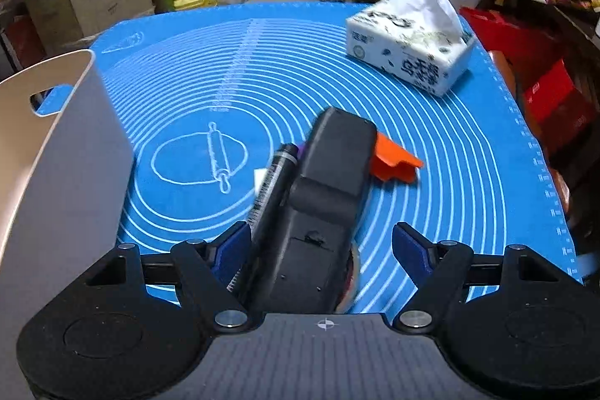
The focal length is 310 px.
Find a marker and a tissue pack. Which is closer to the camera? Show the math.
Marker: pixel (279, 174), depth ≈ 19.0 cm
Tissue pack: pixel (423, 57), depth ≈ 30.0 cm
Depths: 19.0 < 30.0
Closer: marker
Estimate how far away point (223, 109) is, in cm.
31.4
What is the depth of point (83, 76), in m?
0.167
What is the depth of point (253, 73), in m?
0.355
